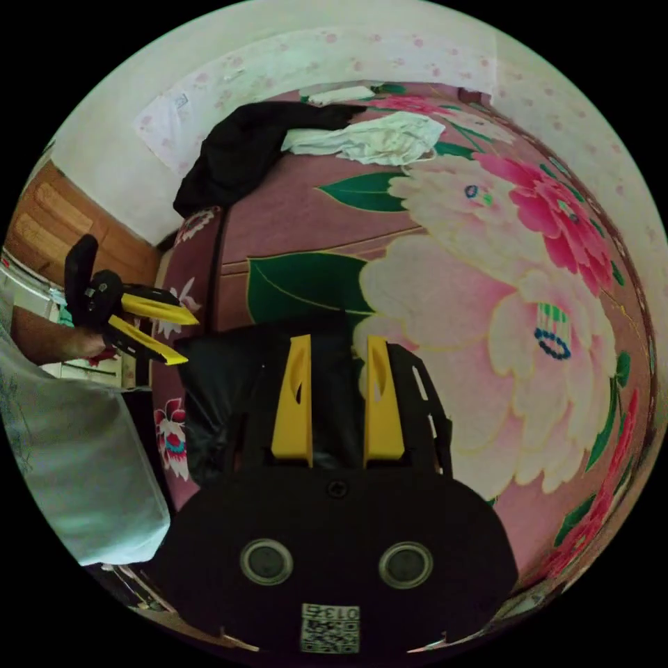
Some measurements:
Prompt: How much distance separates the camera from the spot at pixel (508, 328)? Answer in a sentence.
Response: Along the camera's viewing axis, the spot at pixel (508, 328) is 209 millimeters out.

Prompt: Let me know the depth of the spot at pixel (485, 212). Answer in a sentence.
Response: In this image, the depth of the spot at pixel (485, 212) is roughly 260 millimeters.

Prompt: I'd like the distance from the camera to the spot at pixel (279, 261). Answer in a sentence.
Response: Seen from the camera, the spot at pixel (279, 261) lies at a depth of 280 millimeters.

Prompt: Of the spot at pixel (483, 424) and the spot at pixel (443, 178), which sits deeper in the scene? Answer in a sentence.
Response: Comparing the spot at pixel (443, 178) and the spot at pixel (483, 424), the more distant object is the spot at pixel (443, 178).

